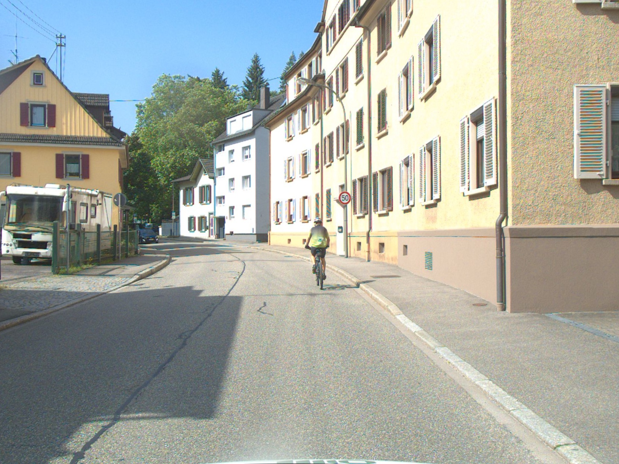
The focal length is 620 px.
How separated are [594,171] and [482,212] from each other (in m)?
2.30

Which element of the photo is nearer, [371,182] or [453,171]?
[453,171]

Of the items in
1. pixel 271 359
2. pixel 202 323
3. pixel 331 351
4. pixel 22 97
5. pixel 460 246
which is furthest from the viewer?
pixel 22 97

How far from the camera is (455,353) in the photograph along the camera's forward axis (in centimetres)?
764

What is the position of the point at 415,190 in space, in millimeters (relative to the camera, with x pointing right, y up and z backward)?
(3237, 1219, -19240)

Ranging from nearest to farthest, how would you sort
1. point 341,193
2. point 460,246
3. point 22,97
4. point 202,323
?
point 202,323
point 460,246
point 341,193
point 22,97

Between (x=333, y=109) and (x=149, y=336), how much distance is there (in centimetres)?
2541

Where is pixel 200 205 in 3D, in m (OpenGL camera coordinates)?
(-12.45, 2.93, -71.30)

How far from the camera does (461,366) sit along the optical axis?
7.05 metres

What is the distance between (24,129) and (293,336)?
30.3 m

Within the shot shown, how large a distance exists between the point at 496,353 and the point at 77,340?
593 cm

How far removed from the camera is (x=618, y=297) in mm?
10698

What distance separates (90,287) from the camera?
18.1m

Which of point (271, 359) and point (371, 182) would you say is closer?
point (271, 359)

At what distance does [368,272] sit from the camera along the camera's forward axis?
20.8 metres

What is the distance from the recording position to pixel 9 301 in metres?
14.2

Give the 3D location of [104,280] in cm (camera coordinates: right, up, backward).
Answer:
(-664, -148, -2006)

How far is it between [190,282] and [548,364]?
13.5 metres

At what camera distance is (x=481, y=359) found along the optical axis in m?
7.47

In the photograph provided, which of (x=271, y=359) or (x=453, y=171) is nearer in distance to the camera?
(x=271, y=359)

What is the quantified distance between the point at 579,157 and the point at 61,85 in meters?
30.8

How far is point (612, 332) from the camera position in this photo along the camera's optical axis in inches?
350

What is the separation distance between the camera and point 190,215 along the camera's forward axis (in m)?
73.9
